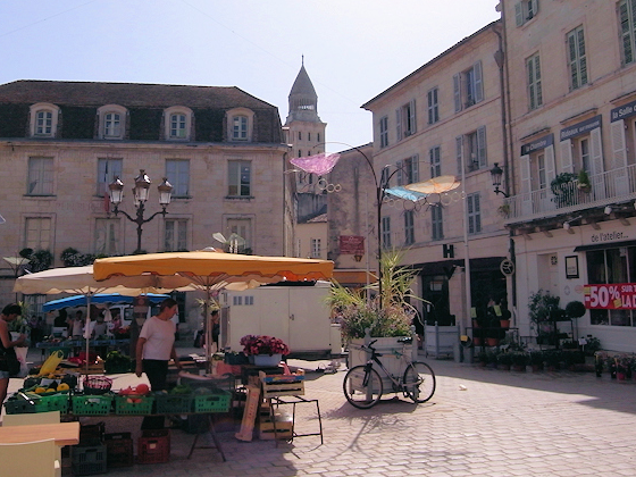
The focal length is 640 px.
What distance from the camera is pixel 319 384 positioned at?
13.3m

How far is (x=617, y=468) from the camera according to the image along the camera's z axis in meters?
6.33

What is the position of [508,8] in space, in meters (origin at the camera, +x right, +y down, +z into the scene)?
(6.72, -8.15, 22.73)

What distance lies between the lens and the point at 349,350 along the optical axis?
11253 millimetres

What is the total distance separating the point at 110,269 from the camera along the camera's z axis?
24.2 ft

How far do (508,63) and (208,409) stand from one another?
1931cm

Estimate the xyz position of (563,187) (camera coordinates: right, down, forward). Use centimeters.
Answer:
(706, -146, 1868)

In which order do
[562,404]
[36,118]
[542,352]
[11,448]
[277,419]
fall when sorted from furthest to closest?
[36,118] > [542,352] > [562,404] > [277,419] > [11,448]

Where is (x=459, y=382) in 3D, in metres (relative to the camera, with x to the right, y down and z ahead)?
(2.93, 2.99, 13.48)

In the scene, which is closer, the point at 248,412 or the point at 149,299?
the point at 248,412

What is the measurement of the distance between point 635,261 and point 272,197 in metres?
17.4

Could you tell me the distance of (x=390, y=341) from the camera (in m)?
10.3

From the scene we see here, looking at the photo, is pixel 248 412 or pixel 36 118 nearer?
pixel 248 412

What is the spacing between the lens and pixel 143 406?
6.69 metres

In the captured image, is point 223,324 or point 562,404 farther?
point 223,324

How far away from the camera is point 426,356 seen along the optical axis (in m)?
20.4

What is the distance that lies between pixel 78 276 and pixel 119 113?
74.5 feet

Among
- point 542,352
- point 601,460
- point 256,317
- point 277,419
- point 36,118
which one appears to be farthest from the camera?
point 36,118

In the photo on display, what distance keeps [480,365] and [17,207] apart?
72.7ft

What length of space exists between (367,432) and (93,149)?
2508 cm

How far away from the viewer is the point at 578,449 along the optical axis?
7.16 m

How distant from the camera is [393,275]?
10887mm

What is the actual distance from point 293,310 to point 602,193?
9.23 m
